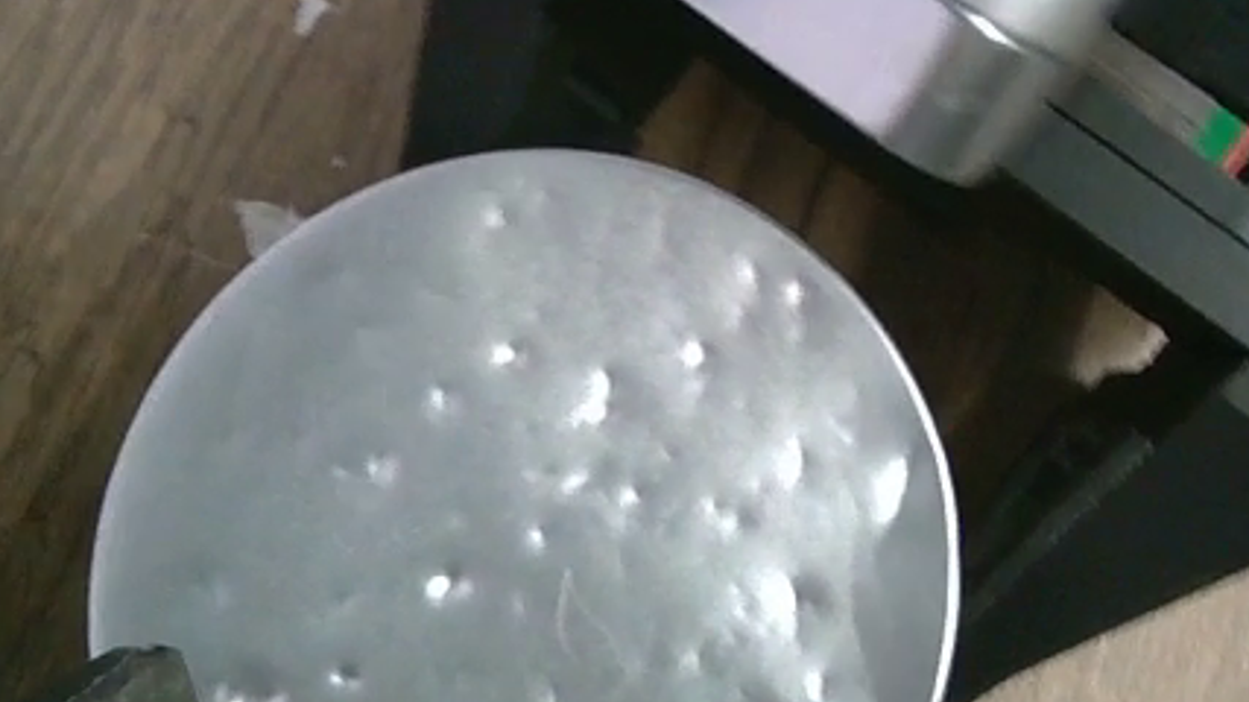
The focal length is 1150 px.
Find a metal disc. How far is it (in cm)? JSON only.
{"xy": [527, 510], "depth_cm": 10.8}
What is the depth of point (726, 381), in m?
0.113
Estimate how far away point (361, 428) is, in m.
0.110
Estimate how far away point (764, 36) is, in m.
0.068
